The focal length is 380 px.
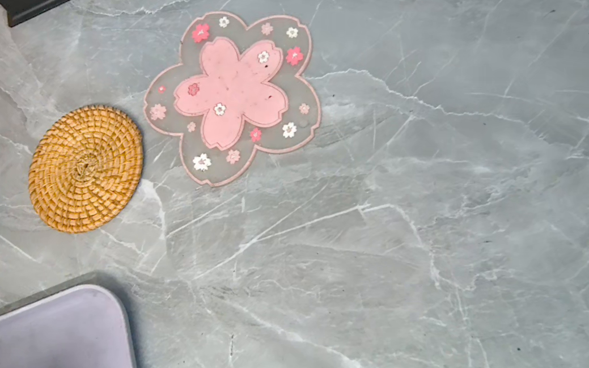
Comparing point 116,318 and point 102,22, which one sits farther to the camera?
point 102,22

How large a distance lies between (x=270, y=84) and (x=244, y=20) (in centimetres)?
6.9

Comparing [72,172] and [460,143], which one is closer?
[460,143]

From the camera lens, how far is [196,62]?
332 millimetres

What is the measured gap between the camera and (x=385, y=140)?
0.294 meters

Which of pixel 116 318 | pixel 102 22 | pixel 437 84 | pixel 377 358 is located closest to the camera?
pixel 377 358

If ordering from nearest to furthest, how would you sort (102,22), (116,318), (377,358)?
(377,358) → (116,318) → (102,22)

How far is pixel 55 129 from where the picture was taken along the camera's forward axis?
326 mm

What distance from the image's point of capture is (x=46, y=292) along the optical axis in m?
0.291

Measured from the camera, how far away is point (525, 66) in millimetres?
298

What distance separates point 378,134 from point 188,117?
15.6 cm

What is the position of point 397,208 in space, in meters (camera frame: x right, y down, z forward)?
(0.071, 0.016, 0.279)

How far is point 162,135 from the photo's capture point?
31.8cm

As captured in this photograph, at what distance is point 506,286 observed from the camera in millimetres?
258

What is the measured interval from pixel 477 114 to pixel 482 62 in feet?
0.137

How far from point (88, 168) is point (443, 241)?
283mm

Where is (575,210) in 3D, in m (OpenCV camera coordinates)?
(0.181, 0.016, 0.266)

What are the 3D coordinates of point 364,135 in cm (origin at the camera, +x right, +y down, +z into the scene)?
(5.2, -3.5, 29.7)

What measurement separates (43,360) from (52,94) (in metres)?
0.219

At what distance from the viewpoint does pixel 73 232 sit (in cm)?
29.9

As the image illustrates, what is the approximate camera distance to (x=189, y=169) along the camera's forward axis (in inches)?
11.98

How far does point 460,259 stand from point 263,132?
6.50 inches

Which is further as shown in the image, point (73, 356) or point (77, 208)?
point (77, 208)
